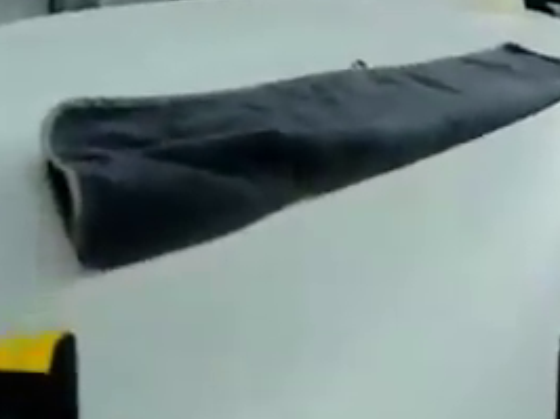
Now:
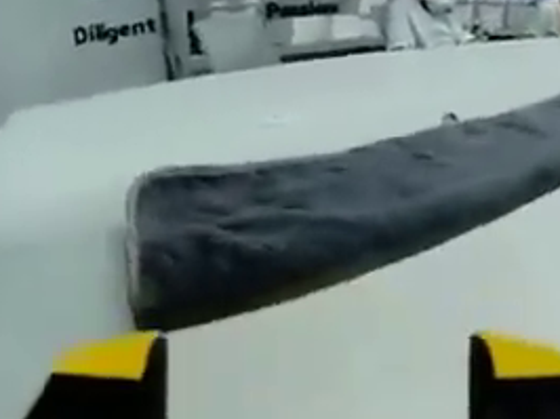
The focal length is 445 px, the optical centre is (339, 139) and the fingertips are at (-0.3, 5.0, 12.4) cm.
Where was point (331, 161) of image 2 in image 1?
[243, 97]
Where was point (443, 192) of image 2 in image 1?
[358, 134]
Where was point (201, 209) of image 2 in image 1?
[119, 140]
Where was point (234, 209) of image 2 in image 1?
[154, 140]
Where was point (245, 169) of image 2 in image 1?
[157, 102]
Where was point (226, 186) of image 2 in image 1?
[140, 118]
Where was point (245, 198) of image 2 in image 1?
[162, 131]
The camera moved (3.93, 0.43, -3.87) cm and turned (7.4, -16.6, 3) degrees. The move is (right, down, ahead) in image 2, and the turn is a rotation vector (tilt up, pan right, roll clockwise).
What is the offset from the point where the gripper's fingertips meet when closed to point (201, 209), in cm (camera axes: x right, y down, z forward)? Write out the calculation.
In image 1: (119, 140)
Lens distortion: too large to triangulate
Depth by eye ~ 29.3 cm
Right of the camera ~ -9.5 cm
Down from the camera ~ 4.8 cm
From the fingertips = (right, down, depth) - fingertips = (-9.5, 4.8, 29.3) - (-0.3, 5.0, 12.4) = (-9.2, -0.2, 16.9) cm
Between the fingers? no
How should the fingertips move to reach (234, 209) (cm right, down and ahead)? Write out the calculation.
In image 1: (154, 140)
Lens distortion: too large to triangulate
Depth by eye ~ 29.4 cm
Right of the camera ~ -7.1 cm
Down from the camera ~ 4.8 cm
From the fingertips = (right, down, depth) - fingertips = (-7.1, 4.8, 29.4) - (-0.3, 5.0, 12.4) = (-6.8, -0.2, 17.0) cm
Between the fingers? no
